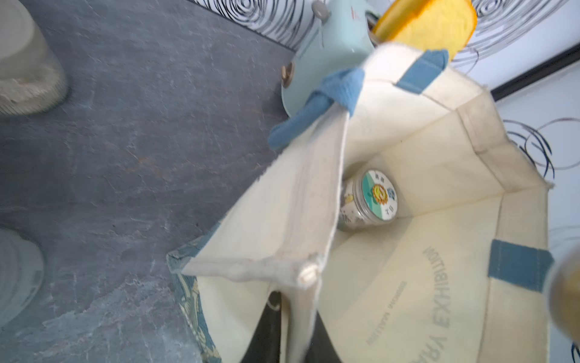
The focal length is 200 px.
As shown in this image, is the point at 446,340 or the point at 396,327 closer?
the point at 446,340

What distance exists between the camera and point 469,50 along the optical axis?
0.513 m

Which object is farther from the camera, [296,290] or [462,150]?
[462,150]

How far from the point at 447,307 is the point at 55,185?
410mm

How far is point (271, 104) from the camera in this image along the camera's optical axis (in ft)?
1.218

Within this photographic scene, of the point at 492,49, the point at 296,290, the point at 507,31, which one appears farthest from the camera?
the point at 492,49

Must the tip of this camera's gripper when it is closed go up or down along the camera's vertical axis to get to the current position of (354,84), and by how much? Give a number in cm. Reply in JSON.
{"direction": "up", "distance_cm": 9.7}

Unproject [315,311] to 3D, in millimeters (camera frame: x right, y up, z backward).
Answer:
(9, -41, -70)

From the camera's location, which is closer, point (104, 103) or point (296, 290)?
point (296, 290)

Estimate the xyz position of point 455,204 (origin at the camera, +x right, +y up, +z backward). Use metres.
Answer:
(0.211, -0.025, -0.255)

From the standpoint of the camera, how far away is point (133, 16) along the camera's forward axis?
297 mm

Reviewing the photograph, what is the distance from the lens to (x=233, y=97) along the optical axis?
0.337 metres

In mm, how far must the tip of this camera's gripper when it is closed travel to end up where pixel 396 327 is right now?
185

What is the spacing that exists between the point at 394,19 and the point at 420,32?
0.134 feet

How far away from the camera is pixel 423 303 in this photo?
0.212 m

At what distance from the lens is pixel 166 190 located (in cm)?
25.3

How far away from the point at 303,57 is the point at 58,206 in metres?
0.342

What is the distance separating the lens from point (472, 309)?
18.6 cm

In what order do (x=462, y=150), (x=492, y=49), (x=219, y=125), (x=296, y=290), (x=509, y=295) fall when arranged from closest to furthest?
(x=296, y=290)
(x=509, y=295)
(x=462, y=150)
(x=219, y=125)
(x=492, y=49)

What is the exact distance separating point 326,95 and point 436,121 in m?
0.187

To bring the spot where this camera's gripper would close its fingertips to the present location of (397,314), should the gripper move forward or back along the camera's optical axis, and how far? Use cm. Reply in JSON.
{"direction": "forward", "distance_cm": 12.4}

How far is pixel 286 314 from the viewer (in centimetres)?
8.0

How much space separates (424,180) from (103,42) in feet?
1.501

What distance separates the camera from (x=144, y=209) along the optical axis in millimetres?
237

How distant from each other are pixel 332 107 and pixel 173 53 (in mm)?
318

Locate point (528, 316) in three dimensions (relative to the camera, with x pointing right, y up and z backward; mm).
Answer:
(200, -103, -168)

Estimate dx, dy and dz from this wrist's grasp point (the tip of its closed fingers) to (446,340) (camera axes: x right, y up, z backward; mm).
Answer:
(144, -83, -89)
